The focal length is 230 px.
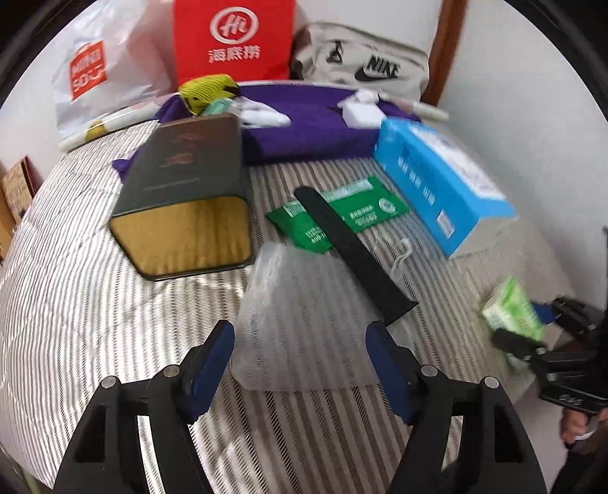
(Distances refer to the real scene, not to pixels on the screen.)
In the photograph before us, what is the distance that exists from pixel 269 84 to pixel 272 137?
0.21 metres

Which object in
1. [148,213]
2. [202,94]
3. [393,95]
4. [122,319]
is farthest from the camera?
[393,95]

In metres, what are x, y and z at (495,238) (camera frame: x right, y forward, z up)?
(0.199, 0.175, 0.026)

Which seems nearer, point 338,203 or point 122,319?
point 122,319

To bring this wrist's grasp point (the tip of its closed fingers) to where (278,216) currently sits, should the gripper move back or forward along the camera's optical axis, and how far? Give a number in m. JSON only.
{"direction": "forward", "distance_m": 0.049}

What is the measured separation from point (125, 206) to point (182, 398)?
9.4cm

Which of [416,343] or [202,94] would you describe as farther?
[202,94]

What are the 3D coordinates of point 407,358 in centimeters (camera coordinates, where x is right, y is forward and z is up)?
(4.1, 7.7, -3.6)

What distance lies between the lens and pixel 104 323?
0.375ft

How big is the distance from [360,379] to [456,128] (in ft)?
2.54

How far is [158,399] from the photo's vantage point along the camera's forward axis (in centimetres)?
5.5

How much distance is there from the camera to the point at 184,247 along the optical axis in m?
0.12

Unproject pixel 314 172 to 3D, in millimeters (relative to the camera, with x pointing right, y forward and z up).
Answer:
(15, 222, 92)

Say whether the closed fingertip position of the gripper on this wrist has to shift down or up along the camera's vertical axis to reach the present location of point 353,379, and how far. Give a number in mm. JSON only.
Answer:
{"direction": "down", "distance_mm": 32}

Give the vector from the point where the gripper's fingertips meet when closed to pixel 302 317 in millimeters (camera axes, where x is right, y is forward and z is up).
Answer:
(2, 7, 3)

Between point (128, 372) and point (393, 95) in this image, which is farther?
point (393, 95)

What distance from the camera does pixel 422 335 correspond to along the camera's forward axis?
0.454 ft

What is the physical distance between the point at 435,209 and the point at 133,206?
21.8 cm

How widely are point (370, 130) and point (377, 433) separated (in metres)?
0.27

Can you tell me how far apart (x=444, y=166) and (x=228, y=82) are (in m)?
0.24

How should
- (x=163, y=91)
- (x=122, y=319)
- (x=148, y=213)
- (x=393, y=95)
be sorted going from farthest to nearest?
(x=393, y=95), (x=163, y=91), (x=122, y=319), (x=148, y=213)

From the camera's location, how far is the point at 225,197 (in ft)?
0.33

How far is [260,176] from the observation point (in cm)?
20.8

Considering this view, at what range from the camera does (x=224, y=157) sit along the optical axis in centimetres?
11.8

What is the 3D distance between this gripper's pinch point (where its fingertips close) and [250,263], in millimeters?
53

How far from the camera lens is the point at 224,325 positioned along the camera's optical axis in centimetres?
10.2

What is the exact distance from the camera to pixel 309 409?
0.357ft
